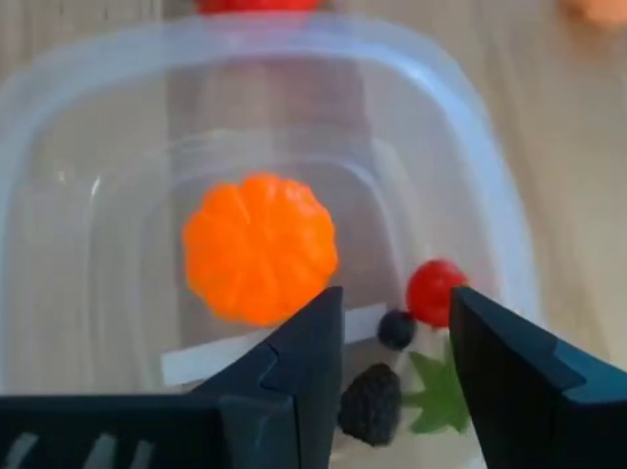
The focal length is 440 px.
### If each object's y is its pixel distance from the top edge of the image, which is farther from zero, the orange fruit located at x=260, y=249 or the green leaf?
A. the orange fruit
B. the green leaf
B

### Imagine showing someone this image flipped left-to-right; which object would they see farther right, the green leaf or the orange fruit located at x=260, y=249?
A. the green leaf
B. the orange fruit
B

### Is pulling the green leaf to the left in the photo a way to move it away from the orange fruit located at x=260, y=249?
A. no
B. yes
A

